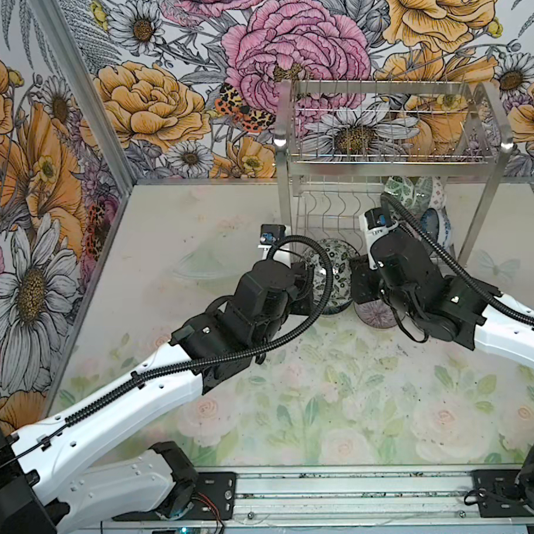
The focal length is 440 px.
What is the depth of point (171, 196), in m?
1.195
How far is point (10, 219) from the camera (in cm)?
79.8
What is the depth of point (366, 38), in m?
0.965
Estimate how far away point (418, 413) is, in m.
0.846
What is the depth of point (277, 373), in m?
0.892
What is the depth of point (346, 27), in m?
0.945
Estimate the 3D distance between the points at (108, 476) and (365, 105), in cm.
89.4
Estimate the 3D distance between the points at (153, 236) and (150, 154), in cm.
24.1
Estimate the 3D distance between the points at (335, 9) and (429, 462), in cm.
88.9
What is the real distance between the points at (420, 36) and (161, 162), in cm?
74.0
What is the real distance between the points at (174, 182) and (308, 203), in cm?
40.1
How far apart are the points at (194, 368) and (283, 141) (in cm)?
39.0
